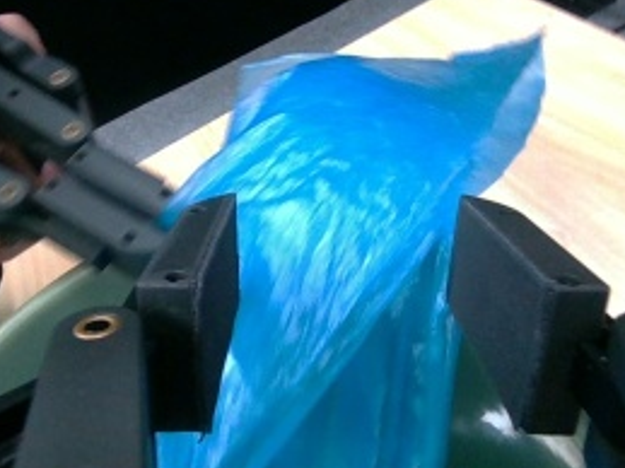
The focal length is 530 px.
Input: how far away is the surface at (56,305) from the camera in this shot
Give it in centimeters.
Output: The camera is 18.0cm from the surface at (56,305).
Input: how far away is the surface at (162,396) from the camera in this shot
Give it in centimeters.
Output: The camera is 7.3cm from the surface at (162,396).
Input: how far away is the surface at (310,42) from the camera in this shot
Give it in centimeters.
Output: The camera is 144.1cm from the surface at (310,42).
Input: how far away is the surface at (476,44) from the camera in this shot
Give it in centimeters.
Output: The camera is 51.1cm from the surface at (476,44).
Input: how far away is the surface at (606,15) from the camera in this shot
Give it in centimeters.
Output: The camera is 138.2cm from the surface at (606,15).
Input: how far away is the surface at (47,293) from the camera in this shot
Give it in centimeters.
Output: The camera is 17.9cm from the surface at (47,293).
